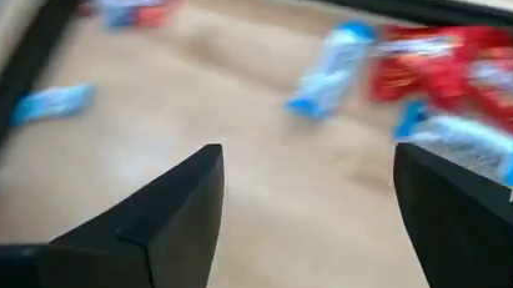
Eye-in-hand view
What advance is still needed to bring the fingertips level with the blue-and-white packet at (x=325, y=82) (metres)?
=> Around 0.231 metres
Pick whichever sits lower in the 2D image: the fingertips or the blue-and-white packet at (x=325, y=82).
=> The fingertips
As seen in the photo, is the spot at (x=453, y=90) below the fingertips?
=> No
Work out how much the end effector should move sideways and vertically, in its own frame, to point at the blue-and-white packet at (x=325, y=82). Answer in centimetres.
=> Right 3.0 centimetres, down 5.9 centimetres
